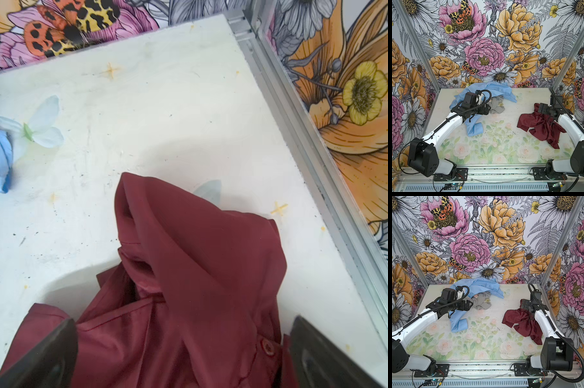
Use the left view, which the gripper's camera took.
1. how should the end effector move to reach the button near (267,345), relative to itself
I need it in inches. Use signs: + is right and up and forward.
(+2.7, -3.4, +1.8)
